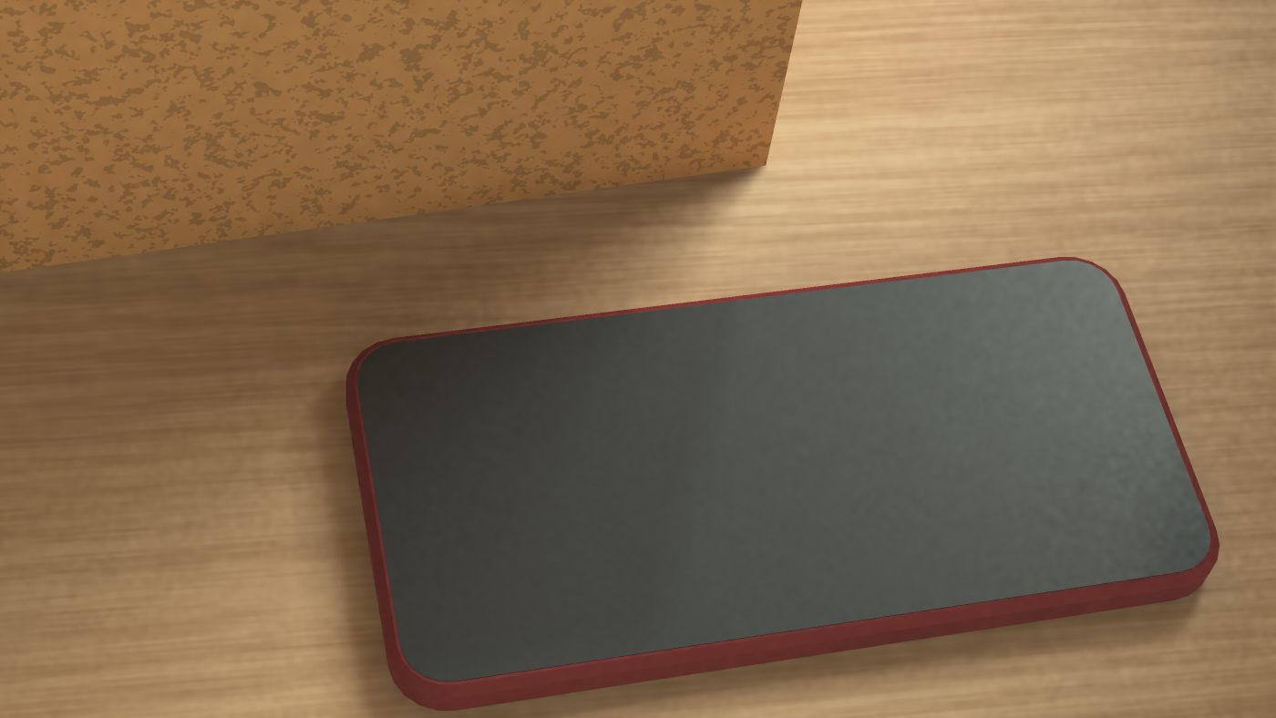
How far away from the viewer does the phone seen at 766,479 sit? Approximately 37cm.
Let me know the depth of the spot at 1108,568. Approximately 37cm.
The spot at 967,542 is less than 27cm from camera, true? Yes or no? No.
Looking at this photo, what's the depth of the spot at 101,259? Its depth is about 40cm.
Given the spot at 125,15 and the spot at 1097,271, return the one closer to the camera. Pretty sure it's the spot at 125,15.
Looking at this photo, what's the depth of the spot at 1071,571? That's 37cm.
What's the camera's distance to the spot at 1005,535? I'd say 37cm.
I need the actual distance from the spot at 1071,571 to the phone seen at 766,479, not the on-screen one. Straight line: 5cm.
